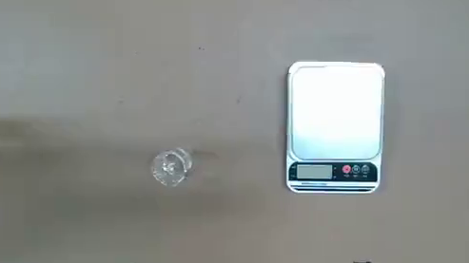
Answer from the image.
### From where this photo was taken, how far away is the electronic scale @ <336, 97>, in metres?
Depth: 0.548 metres.

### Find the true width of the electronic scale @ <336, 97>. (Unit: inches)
Around 5.6 inches, I'd say.

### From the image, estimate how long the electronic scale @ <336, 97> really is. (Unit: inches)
Around 7.9 inches, longest side.

